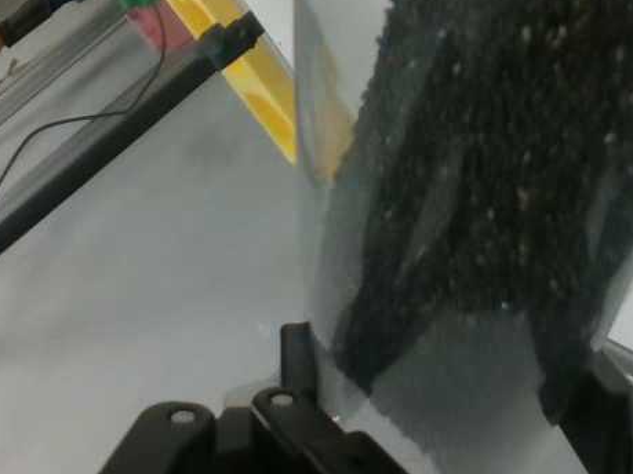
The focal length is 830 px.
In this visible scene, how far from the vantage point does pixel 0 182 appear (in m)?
2.240

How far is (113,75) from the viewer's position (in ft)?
7.938

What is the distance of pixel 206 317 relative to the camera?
1.247 metres

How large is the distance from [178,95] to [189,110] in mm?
1149

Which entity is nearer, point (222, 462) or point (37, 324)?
point (222, 462)

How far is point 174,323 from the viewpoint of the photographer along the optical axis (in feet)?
4.203

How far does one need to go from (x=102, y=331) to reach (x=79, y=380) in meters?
0.102

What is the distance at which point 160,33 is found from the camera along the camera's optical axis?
2.156m

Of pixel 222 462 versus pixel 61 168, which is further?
pixel 61 168

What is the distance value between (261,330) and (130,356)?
246mm

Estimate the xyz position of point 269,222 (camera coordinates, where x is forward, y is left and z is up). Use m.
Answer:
(1.350, 0.076, 0.024)

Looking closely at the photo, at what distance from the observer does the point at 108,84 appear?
238.6 cm

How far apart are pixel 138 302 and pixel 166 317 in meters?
0.097

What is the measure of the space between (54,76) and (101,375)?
1.729 meters

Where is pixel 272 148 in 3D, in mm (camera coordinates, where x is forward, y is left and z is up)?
(1521, 81, 164)

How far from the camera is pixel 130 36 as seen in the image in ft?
8.584

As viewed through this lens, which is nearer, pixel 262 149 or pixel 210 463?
pixel 210 463

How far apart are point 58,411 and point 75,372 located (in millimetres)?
72

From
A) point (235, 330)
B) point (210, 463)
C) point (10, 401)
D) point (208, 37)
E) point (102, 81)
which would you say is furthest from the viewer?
point (102, 81)

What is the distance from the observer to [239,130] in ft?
5.427

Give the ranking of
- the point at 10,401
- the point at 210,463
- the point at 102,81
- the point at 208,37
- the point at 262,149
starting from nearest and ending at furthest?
the point at 210,463, the point at 208,37, the point at 10,401, the point at 262,149, the point at 102,81

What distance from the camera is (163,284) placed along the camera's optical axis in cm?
138.4

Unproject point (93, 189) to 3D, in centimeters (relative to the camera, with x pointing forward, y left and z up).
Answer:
(182.6, 49.2, 10.5)
